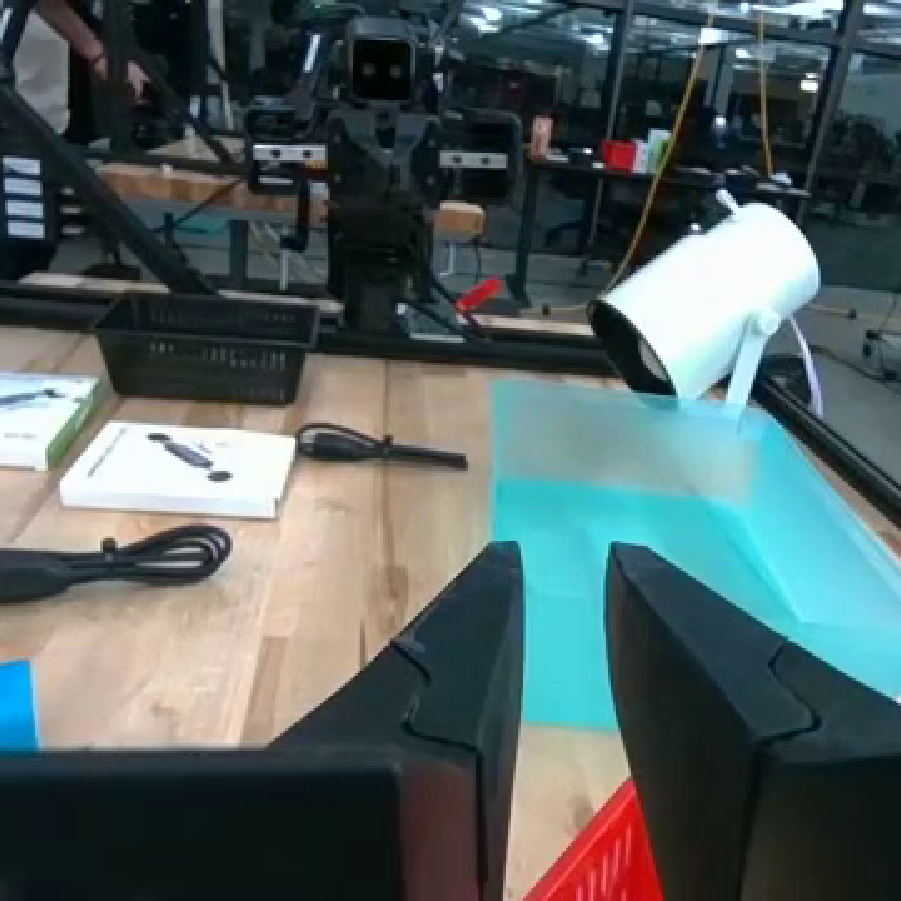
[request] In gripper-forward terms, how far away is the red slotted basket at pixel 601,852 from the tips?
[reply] about 2.6 inches
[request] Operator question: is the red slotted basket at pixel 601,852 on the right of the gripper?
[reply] yes
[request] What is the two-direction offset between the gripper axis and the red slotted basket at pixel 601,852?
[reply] right by 0.6 inches; down by 4.7 inches
